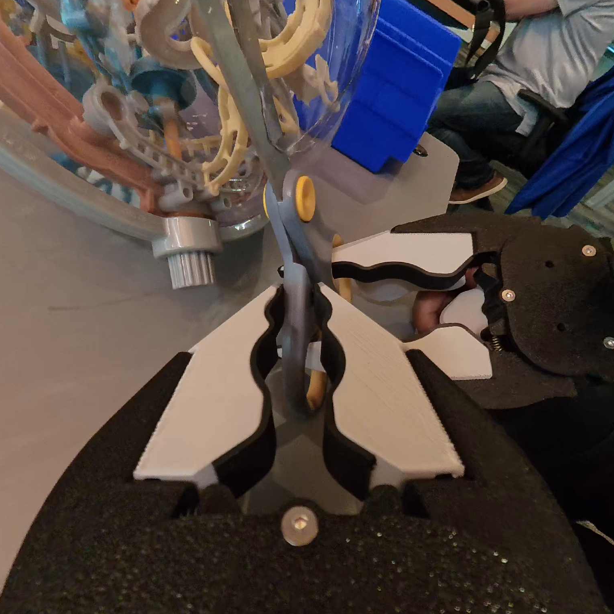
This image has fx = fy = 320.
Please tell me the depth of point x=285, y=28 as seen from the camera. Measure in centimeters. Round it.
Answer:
That's 11 cm.
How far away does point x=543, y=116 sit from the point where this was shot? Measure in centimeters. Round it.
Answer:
About 142 cm from the camera.
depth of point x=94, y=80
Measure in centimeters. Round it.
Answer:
9 cm.
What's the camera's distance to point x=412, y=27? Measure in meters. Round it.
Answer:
Depth: 0.42 m.
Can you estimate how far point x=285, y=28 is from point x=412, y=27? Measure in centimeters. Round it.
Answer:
I'd say 42 cm.
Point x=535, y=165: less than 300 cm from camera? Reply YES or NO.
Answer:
YES
